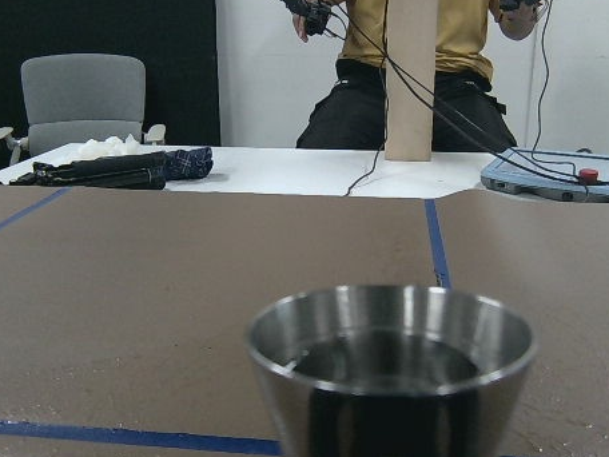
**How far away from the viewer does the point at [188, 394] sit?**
It's roughly 0.332 m from the lens.

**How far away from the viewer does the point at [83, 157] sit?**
It's roughly 1.209 m from the lens.

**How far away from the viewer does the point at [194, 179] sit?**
It's roughly 1.120 m from the lens.

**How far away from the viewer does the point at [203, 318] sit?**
It's roughly 0.412 m from the lens.

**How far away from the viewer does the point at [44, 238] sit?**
It's roughly 0.557 m from the lens.

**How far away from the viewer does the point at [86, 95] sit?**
It's roughly 2.320 m from the lens.

